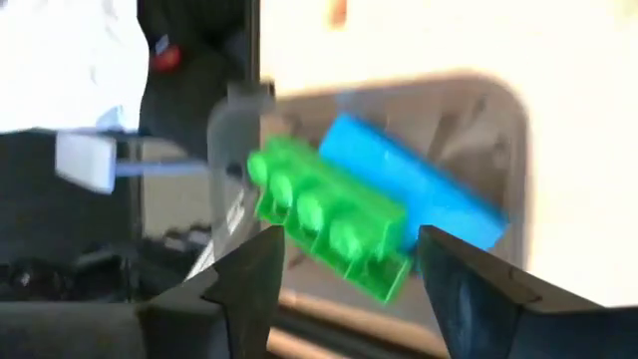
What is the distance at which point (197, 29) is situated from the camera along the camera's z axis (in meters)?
0.659

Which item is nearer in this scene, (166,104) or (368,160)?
(368,160)

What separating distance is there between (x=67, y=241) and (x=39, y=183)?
34.7 cm

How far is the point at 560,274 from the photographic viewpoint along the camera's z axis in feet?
0.642

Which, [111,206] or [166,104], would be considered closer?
[166,104]

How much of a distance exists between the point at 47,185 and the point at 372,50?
210.2 cm

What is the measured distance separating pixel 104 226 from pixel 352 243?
7.178ft

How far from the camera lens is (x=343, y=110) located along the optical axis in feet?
0.867

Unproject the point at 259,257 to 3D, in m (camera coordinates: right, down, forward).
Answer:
(-0.015, 0.019, 0.079)

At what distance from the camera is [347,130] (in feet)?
0.722

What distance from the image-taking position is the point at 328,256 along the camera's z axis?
205mm

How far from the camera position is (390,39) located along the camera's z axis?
9.41 inches

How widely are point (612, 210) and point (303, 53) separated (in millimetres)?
241

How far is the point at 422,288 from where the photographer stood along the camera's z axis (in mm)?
241

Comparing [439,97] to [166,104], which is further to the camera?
[166,104]

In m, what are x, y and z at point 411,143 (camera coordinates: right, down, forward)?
(0.066, -0.029, 0.238)

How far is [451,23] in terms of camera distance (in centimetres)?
21.6
